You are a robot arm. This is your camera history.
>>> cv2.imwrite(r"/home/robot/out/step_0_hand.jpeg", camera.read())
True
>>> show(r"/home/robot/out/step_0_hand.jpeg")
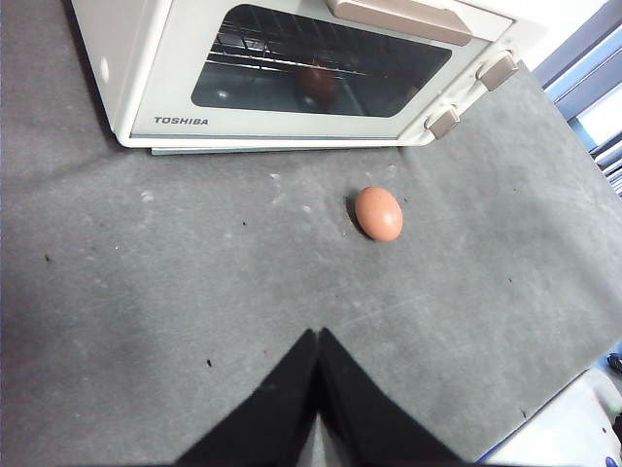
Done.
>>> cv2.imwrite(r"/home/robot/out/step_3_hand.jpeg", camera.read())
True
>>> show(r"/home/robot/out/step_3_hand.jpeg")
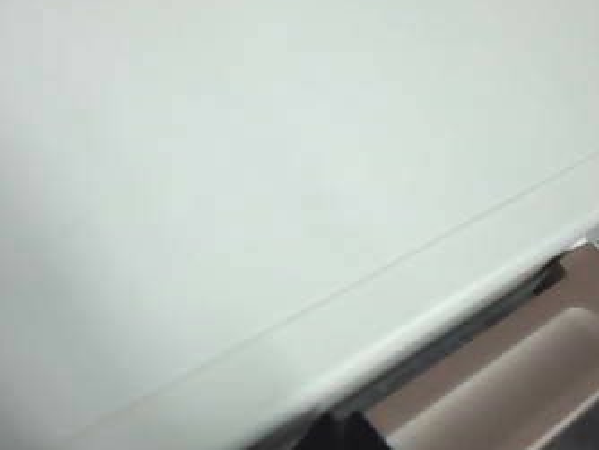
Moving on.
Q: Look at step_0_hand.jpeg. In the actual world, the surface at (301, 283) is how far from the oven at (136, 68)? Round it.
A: 8 in
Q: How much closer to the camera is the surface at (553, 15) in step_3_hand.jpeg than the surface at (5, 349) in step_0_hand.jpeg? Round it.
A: 2 in
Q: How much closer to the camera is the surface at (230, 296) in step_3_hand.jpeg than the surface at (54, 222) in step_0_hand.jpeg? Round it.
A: 7 in
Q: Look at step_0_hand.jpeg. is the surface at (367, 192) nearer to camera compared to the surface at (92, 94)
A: no
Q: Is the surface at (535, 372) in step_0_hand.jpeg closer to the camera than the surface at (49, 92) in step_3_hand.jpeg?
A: no
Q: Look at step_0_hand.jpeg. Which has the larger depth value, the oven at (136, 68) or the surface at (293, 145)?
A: the surface at (293, 145)
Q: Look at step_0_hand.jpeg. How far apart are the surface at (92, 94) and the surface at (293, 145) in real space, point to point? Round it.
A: 7 in
